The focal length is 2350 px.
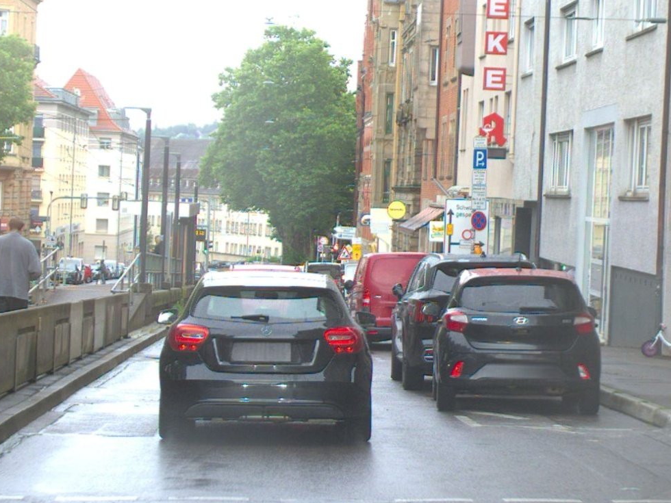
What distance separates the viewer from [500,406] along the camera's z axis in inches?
936

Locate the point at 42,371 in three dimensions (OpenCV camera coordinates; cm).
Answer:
(-295, 119, 2354)

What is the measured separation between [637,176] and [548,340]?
62.3 ft

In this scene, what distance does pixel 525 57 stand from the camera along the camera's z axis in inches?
2416

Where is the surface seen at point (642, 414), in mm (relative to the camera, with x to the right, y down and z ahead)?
(3004, 1586, 22973)

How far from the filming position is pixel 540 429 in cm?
2052

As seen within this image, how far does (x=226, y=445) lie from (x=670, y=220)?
2114cm

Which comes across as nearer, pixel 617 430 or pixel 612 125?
pixel 617 430

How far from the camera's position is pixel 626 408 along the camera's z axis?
937 inches

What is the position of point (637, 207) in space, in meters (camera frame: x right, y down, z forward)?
(5.44, -0.79, 42.32)

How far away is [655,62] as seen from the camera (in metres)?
40.8

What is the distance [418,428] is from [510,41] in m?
38.3

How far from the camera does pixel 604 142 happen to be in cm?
4736

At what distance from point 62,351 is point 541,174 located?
31.4 metres

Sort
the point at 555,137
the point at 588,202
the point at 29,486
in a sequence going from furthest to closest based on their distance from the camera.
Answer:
the point at 555,137 → the point at 588,202 → the point at 29,486

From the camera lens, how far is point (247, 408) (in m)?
18.6

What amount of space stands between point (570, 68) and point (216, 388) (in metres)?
35.9

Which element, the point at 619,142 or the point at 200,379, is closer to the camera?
the point at 200,379

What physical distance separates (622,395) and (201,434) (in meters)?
8.22

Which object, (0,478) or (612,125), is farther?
(612,125)

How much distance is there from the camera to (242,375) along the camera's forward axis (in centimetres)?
1854

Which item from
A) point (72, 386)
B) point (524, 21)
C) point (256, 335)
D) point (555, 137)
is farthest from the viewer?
point (524, 21)

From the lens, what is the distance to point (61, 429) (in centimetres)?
1938
